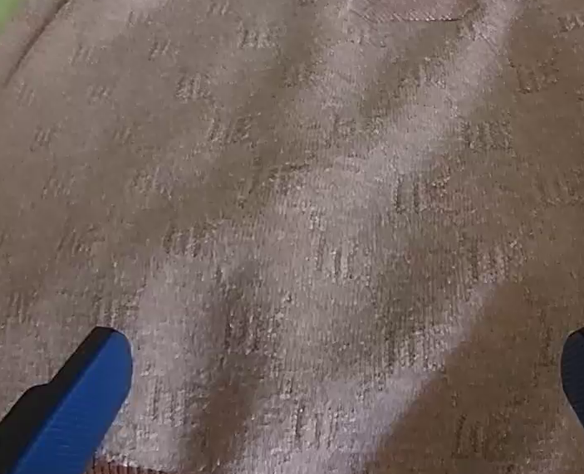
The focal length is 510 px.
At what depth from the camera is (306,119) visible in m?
0.240

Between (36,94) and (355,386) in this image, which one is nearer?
(355,386)

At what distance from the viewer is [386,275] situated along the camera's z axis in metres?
0.195

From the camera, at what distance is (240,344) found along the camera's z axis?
194mm

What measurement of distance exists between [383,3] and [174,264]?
188mm

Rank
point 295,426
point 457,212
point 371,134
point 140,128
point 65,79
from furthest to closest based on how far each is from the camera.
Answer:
point 65,79 > point 140,128 > point 371,134 > point 457,212 > point 295,426

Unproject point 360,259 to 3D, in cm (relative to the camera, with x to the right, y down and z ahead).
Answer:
(2.7, 0.9, 20.1)

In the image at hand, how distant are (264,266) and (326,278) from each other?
0.026 metres

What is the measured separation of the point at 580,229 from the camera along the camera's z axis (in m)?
0.172

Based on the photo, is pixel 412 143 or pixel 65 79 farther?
pixel 65 79

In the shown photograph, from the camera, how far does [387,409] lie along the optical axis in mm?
172

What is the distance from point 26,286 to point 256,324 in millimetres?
128

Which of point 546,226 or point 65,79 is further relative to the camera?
point 65,79

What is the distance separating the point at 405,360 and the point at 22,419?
0.440 feet

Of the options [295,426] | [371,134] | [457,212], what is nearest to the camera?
[295,426]

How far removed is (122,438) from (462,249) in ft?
0.521

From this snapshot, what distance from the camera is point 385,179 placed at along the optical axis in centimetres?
21.7

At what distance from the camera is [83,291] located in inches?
8.91

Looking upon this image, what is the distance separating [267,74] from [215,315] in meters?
0.132

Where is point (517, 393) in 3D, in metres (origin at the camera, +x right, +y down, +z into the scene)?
(0.074, 0.055, 0.156)

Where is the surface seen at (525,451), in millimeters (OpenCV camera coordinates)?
(74, 72, 145)

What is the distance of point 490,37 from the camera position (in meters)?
0.243

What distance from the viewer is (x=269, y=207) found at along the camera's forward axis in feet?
0.716
